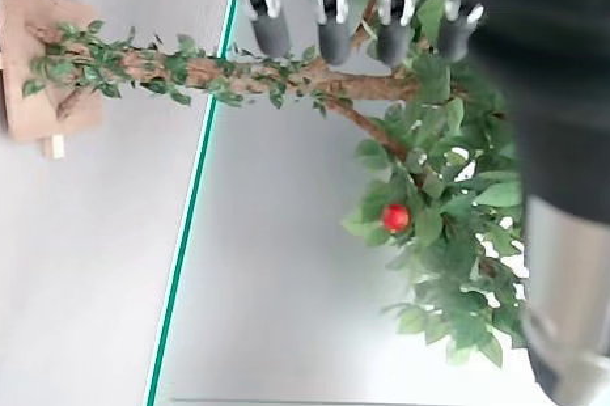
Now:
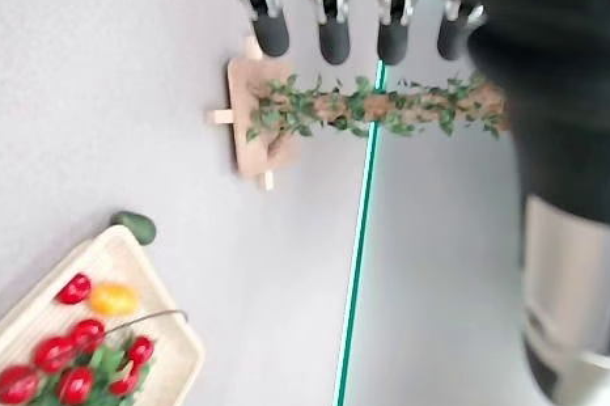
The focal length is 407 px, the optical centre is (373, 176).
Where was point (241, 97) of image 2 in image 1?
[16, 38]
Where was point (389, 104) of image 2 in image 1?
[216, 69]
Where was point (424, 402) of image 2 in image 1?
[248, 376]
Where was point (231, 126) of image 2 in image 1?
out of view
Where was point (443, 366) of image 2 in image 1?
[269, 338]
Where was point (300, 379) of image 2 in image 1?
[101, 371]
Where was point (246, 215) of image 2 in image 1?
[23, 185]
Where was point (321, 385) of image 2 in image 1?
[130, 375]
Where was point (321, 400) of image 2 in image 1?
[129, 390]
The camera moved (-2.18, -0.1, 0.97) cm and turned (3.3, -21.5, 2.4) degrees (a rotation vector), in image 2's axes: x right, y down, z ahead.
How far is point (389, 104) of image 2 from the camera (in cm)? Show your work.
Same point in image 1: (216, 69)
Lens distortion: small
Corrected for the turn = (216, 69) rotated by (-3.3, 21.5, -2.4) degrees = (373, 103)
Parallax in x = 373 − 389 = -16 px
Pixels from centre = 373 − 373 = 0 px
Depth = (focal length × move right − pixels from centre × move ahead) / parallax = (407 × (-2.18) − 0 × 0.97) / (-16) = (-887.26 − 0) / (-16) = -887.26 / (-16) = 55.5 cm
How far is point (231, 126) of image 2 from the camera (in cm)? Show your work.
Same point in image 1: out of view, so can't triangulate
Depth ≈ 53.5 cm
